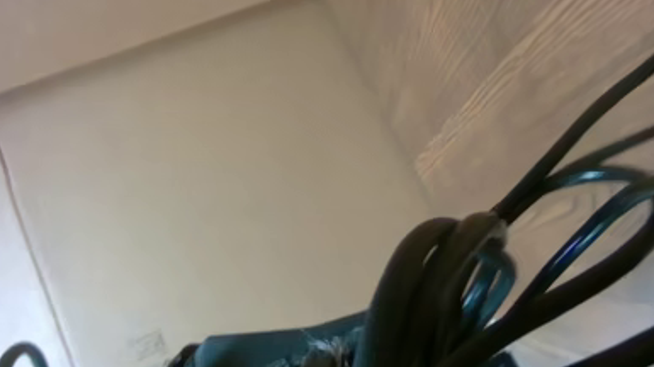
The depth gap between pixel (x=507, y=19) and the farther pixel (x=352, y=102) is 54.9 centimetres.
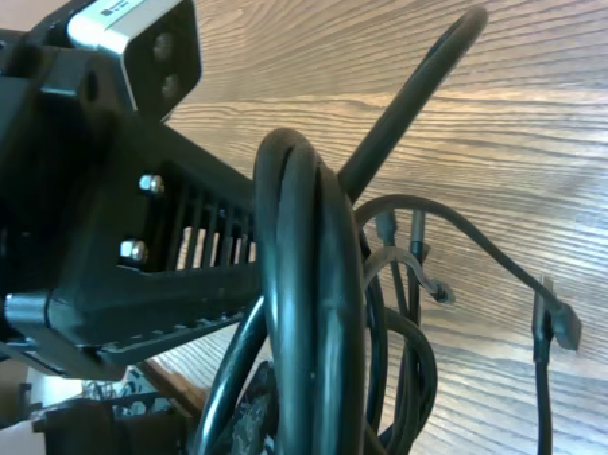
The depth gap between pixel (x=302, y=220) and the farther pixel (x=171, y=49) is 9.0 centimetres.
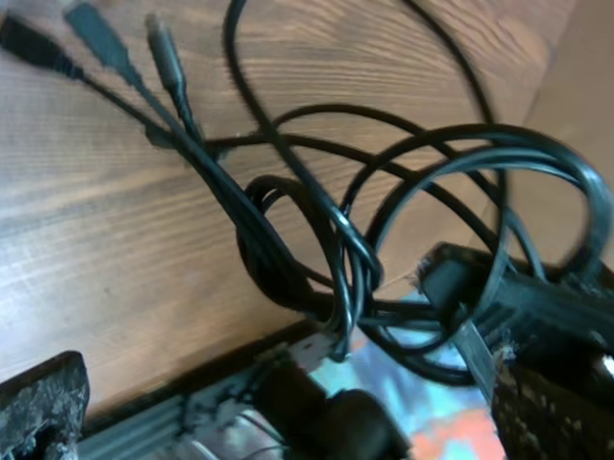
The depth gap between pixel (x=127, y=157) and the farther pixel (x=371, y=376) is 83.8 centimetres.
